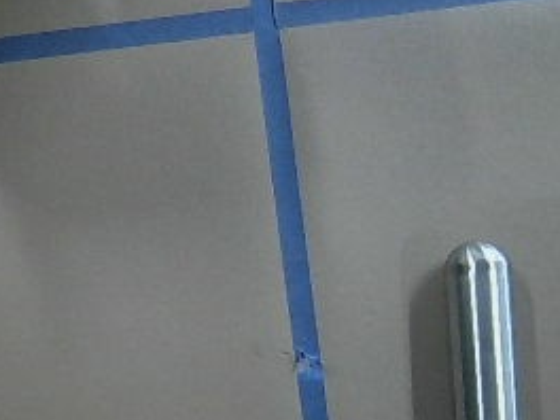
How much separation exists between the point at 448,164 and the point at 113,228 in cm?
13.1

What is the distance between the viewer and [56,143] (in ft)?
1.230

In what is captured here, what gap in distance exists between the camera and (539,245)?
0.395 m

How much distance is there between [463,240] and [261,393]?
0.097 metres

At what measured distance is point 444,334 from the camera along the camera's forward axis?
387 millimetres

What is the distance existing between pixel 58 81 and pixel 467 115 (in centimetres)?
15.8

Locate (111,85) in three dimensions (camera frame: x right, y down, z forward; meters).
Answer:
(-0.065, -0.048, 0.380)

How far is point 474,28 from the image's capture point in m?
0.401

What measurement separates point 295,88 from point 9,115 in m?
0.110

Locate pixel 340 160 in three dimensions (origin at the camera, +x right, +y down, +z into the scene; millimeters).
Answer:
(23, -19, 389)

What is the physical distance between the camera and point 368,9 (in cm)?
39.6

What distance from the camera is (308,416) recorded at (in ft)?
1.236

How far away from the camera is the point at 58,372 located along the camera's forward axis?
366 mm

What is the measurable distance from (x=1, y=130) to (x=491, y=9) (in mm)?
194

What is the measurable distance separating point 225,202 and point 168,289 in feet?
0.131

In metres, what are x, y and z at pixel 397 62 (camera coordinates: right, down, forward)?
(0.044, -0.056, 0.396)

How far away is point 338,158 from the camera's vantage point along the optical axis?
1.275 feet

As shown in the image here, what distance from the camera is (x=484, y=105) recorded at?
1.307ft
